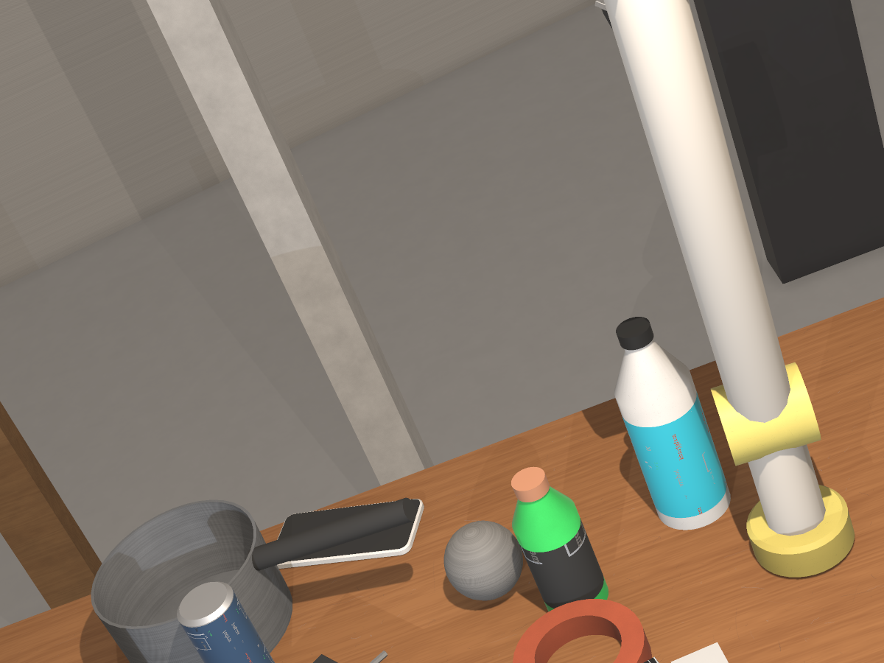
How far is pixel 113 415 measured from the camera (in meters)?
3.84

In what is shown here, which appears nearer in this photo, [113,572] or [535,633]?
[535,633]

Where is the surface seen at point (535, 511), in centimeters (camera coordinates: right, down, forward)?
(7.9, 15.2, 134.4)

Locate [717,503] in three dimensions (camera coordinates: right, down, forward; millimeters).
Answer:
(248, 155, 1435)

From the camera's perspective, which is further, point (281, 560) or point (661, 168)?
point (281, 560)

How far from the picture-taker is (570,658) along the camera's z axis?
136.4 centimetres

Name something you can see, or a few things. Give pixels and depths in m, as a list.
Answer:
- bottle [555, 542]: 1.348 m
- pot [208, 555]: 1.610 m

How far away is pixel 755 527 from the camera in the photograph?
1.36 m

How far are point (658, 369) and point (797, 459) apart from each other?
14.2cm

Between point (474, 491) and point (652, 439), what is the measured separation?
264mm

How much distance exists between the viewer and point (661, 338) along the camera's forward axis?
3318mm

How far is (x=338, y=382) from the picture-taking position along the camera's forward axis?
272.0 centimetres

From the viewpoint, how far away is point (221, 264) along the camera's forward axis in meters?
4.29

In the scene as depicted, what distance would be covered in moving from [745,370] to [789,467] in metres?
0.12

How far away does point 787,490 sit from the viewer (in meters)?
1.31

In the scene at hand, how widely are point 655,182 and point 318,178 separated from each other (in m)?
1.09

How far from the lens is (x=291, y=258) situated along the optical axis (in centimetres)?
258.6

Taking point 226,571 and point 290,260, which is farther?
point 290,260
